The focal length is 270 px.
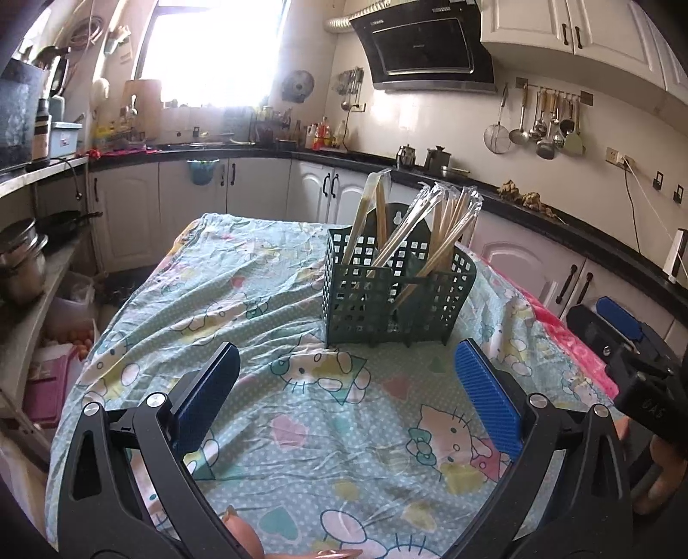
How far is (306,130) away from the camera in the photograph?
193.4 centimetres

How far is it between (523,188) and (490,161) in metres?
0.23

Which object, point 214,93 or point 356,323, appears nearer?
point 356,323

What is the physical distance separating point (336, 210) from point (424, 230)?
103.7cm

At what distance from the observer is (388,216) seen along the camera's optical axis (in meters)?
0.32

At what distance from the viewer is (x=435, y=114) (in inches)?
51.79

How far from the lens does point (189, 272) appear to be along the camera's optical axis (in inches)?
15.60

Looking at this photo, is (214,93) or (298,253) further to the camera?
(214,93)

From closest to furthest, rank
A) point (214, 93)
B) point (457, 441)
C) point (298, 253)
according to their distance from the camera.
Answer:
point (457, 441), point (298, 253), point (214, 93)

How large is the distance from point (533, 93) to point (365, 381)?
1494 mm

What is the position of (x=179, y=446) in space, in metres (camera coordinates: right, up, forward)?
(-0.048, -0.050, 0.054)

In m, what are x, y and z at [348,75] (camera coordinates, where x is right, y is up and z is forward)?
(0.037, 1.641, 1.752)

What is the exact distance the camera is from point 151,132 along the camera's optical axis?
126.3 cm

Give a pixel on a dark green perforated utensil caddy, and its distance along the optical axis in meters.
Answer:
(396, 297), 0.298 meters

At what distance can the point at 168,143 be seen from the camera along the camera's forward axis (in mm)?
1409

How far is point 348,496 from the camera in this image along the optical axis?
146 millimetres

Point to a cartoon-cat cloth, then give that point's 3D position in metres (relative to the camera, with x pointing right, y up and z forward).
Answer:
[301, 430], at (-0.036, -0.134, 0.197)

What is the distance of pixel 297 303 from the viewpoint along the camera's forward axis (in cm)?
36.3

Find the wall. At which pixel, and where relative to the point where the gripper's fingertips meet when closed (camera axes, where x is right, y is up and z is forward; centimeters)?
(542, 174), offset (96.0, 51.5, 81.4)

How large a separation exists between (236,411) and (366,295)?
17.9 cm
